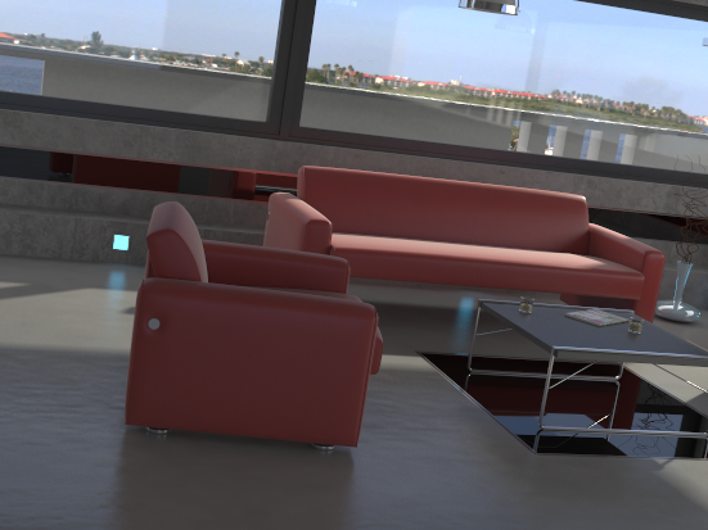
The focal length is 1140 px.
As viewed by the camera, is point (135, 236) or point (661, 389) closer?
point (661, 389)

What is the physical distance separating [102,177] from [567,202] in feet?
11.3

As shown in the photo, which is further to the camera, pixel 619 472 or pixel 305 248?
pixel 305 248

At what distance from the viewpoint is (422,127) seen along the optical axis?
356 inches

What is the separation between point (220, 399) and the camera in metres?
4.88

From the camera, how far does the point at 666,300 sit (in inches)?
355

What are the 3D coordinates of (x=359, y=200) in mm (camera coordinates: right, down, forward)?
(35, -449, 7960)

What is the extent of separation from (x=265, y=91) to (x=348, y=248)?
200 cm

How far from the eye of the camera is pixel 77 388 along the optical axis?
5359mm

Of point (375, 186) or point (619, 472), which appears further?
point (375, 186)

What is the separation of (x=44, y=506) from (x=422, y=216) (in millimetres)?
4503

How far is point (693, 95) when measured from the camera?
9.70 m

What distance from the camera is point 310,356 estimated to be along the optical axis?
16.0ft

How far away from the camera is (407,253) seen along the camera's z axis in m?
7.27

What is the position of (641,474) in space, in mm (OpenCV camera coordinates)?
(1341, 977, 5371)

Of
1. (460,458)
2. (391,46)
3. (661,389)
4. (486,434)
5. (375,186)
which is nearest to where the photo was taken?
(460,458)

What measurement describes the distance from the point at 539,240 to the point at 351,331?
3.80 metres

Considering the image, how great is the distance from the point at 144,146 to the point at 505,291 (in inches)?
120

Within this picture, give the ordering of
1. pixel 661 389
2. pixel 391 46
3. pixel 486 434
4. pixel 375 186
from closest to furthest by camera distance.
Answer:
1. pixel 486 434
2. pixel 661 389
3. pixel 375 186
4. pixel 391 46

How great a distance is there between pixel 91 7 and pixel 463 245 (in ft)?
10.3

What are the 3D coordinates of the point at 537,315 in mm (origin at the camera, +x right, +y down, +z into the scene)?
(1033, 282, 6455)

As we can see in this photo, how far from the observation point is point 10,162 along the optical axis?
8020mm

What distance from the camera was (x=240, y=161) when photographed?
852 cm
